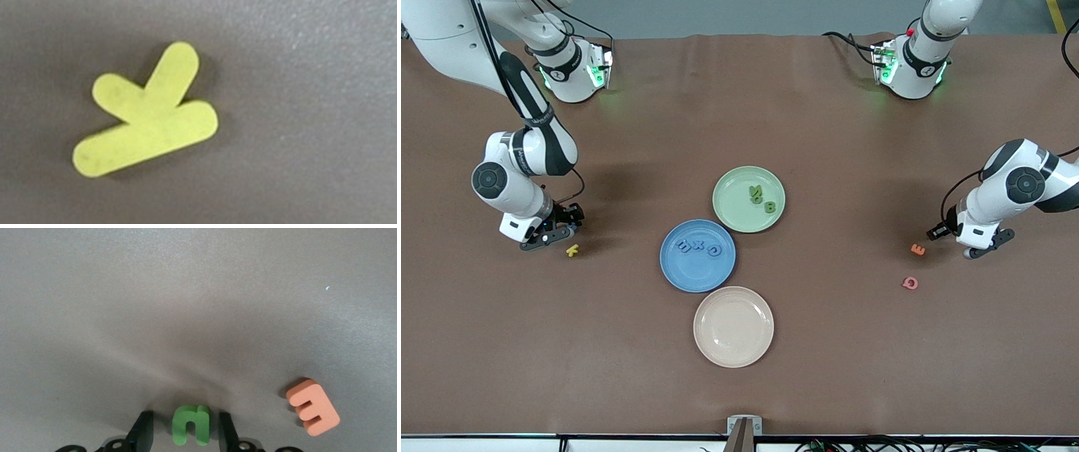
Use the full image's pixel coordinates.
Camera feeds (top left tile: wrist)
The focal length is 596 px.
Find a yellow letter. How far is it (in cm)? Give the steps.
Location: (146, 111)
Opposite edges: (124, 77), (152, 158)
Span in the image = sqrt((152 - 124)**2 + (158 - 77)**2) = 86 px
Physical span ~ 1.9 cm
Distance = focal length * physical span / span in the image = 596 * 1.9 / 86 = 13.2 cm
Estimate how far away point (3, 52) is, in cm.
13.7
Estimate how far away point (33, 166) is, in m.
0.143
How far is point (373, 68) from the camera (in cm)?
13.6
